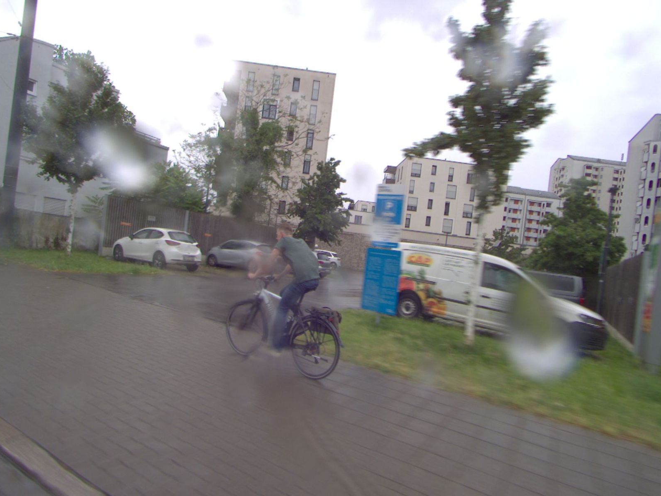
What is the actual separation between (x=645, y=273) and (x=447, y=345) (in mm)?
5865

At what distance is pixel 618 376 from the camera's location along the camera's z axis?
6542 mm

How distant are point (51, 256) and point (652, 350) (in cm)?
1701

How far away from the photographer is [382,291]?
8.01 m

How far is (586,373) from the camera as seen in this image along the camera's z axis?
21.2 ft

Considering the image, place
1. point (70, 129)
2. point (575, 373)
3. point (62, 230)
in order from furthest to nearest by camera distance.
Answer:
point (62, 230)
point (70, 129)
point (575, 373)

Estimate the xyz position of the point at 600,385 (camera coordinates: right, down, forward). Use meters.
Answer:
(3.66, 1.79, 5.65)

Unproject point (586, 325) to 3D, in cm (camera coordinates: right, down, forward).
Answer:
(485, 143, 790)

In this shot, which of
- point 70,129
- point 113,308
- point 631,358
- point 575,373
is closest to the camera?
point 575,373

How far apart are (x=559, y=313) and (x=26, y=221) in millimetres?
17990

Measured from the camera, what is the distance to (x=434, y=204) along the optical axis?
71.4m

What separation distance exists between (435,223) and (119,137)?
6264cm

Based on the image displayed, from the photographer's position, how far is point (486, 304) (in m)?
8.77

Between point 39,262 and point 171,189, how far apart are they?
862 centimetres

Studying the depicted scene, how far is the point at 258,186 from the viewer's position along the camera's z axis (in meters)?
26.4

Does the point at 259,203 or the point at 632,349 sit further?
the point at 259,203

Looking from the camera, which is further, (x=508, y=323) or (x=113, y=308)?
(x=508, y=323)

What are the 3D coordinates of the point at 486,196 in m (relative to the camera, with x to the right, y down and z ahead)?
(2.51, -0.80, 6.71)

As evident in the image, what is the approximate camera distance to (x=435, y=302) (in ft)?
30.6

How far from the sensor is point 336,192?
26.1 meters

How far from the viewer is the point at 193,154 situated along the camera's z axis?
25.9m

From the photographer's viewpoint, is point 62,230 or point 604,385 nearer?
point 604,385

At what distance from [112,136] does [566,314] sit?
47.1ft
